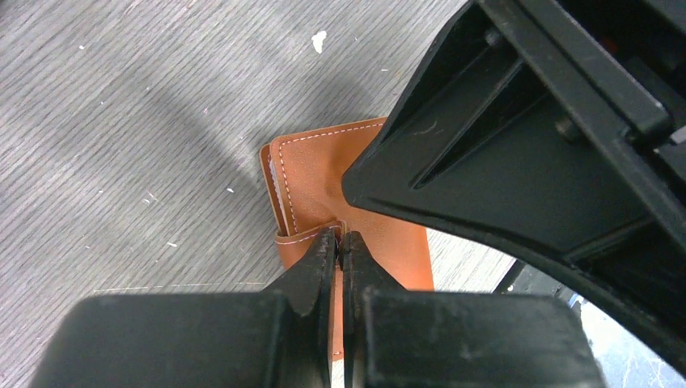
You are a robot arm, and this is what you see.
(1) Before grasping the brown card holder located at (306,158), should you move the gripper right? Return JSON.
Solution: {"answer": false}
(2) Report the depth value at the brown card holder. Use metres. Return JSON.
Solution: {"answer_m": 0.142}
